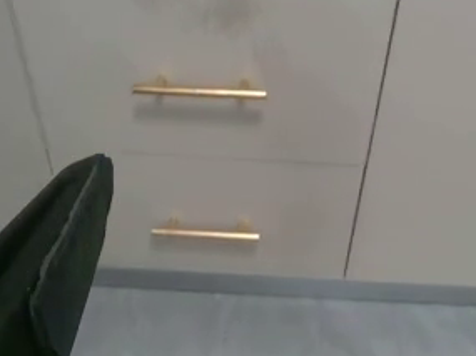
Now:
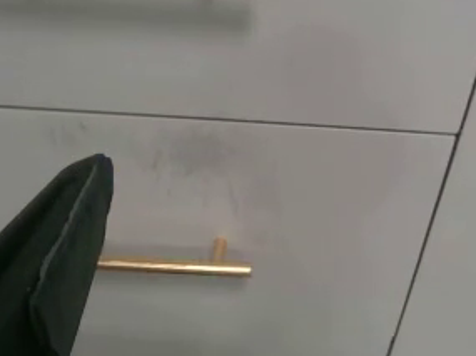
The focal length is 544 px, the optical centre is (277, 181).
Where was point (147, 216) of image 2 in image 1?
[196, 60]
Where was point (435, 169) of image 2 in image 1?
[382, 22]
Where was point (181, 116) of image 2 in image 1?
out of view
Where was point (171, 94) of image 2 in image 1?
out of view
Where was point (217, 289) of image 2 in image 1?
[240, 123]
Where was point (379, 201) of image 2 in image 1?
[348, 47]
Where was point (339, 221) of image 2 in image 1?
[322, 64]
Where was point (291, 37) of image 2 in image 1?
out of view
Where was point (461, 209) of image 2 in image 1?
[402, 55]
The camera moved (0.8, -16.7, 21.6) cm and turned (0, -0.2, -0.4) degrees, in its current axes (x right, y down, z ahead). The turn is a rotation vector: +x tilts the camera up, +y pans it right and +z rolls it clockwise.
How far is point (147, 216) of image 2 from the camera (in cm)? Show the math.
In image 1: (196, 60)
Lens distortion: small
With the camera's turn undone = (196, 60) rotated by (0, 0.2, 0.4) degrees = (199, 60)
Shift in y = 60 - 216 = -156 px
Pixels from centre = 60 - 181 = -121 px
Depth = (focal length * move down - pixels from centre * move ahead) / shift = (544 * (-16.7) - (-121) * 21.6) / (-156) = (-9084.8 - (-2613.6)) / (-156) = -6471.2 / (-156) = 41.5 cm
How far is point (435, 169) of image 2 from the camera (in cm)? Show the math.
In image 1: (382, 22)
Lens distortion: small
With the camera's turn undone = (382, 22) rotated by (0, 0.2, 0.4) degrees = (385, 23)
Shift in y = 23 - 169 = -146 px
Pixels from centre = 23 - 181 = -158 px
Depth = (focal length * move down - pixels from centre * move ahead) / shift = (544 * (-16.7) - (-158) * 21.6) / (-146) = (-9084.8 - (-3412.8)) / (-146) = -5672 / (-146) = 38.8 cm
